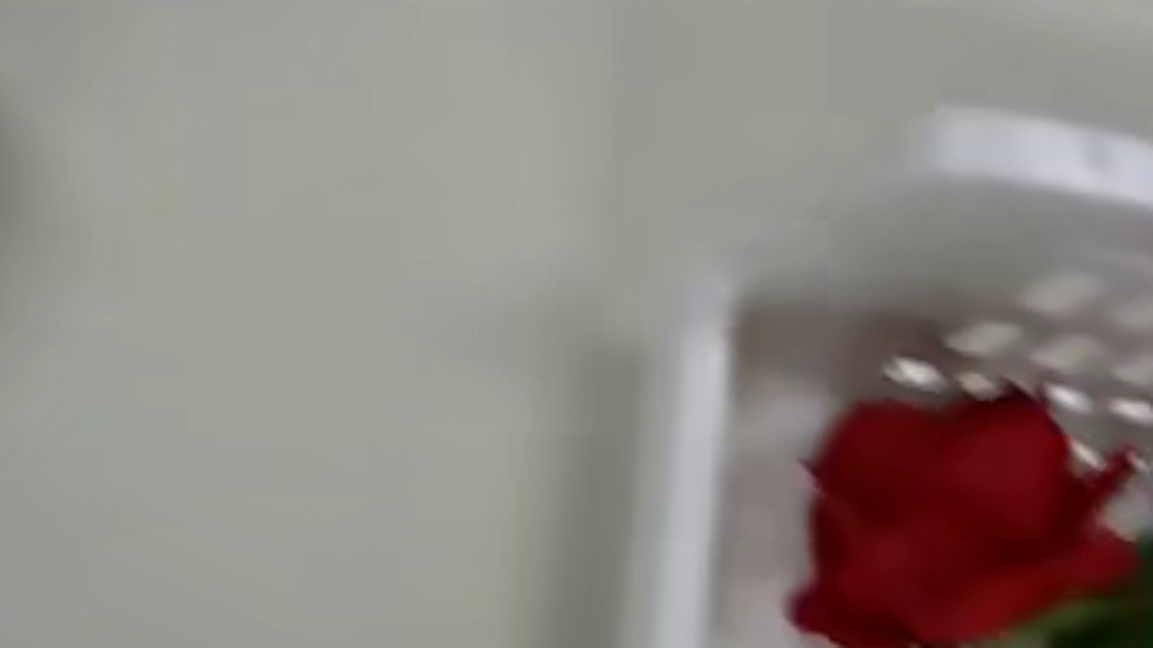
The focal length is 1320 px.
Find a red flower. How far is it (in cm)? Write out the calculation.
Position in the image: (904, 526)
Opposite edges: (812, 533), (1096, 517)
Size in the image = √((1096 - 812)² + (533 - 517)²) = 284 px
Real size ≈ 7.0 cm
Depth = focal length × real size / size in the image = 1320 × 7.0 / 284 = 32.5 cm
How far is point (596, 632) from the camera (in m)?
0.362
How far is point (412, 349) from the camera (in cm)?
36.3
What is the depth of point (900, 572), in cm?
32.1
